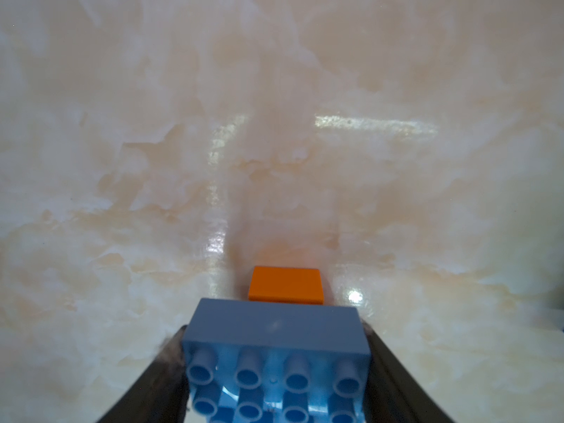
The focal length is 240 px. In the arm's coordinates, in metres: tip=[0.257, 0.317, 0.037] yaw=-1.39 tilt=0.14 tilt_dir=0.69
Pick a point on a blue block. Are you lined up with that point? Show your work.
Blue block: at (278, 360)
Where the gripper would land: (269, 343)
Error right in the image ~ 0.003 m
Error up in the image ~ 0.013 m, ignoring height (the point only appears below the landing spot because of the viewpoint)
Image right, in the arm's axes = (cos(yaw), sin(yaw)) = (cos(-1.39), sin(-1.39)) = (0.180, -0.984)
Image up, in the arm's axes = (-sin(yaw), cos(yaw)) = (0.984, 0.180)
Move = error right * image right + error up * image up = 0.003 * (0.180, -0.984) + 0.013 * (0.984, 0.180) = (0.013, -0.001) m
Goal = tip + move = (0.257, 0.317) + (0.013, -0.001) = (0.270, 0.316) m
Length of the move = sqrt(0.013**2 + (-0.001)**2) = 0.013 m
Lined up (within 0.02 m)? 0.013 < 0.02, so yes
